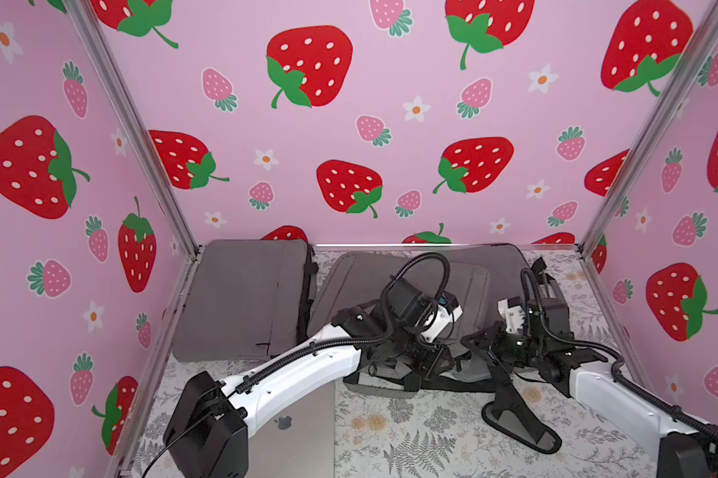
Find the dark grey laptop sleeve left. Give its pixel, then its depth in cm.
(240, 286), 112.4 cm
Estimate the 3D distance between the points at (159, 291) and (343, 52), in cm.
82.3
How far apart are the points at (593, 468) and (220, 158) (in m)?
1.098
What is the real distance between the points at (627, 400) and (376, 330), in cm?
33.7
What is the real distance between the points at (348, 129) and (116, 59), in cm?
50.0
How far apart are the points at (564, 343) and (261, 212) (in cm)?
85.7
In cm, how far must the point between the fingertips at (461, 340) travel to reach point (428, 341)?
19.5
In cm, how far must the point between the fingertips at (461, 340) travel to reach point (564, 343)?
22.2
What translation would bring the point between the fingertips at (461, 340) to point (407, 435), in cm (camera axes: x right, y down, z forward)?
-11.4, 20.4, 1.1
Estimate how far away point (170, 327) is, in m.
1.113
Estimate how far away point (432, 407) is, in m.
0.926
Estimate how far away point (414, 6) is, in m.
0.798
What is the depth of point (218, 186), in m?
1.110
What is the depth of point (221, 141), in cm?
100.9
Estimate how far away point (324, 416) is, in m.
0.909
